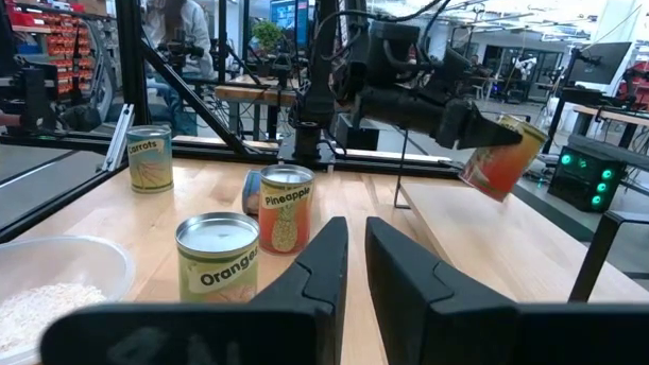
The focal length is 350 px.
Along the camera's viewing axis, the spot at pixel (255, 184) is 50.0cm out.
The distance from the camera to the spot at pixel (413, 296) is 6.7cm.
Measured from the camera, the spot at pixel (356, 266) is 42.6cm away.
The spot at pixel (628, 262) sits 209.4cm from the camera.
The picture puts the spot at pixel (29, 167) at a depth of 64.3cm.
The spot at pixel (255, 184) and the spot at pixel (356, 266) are 18.8cm apart.
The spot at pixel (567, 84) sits 344.0cm from the camera.
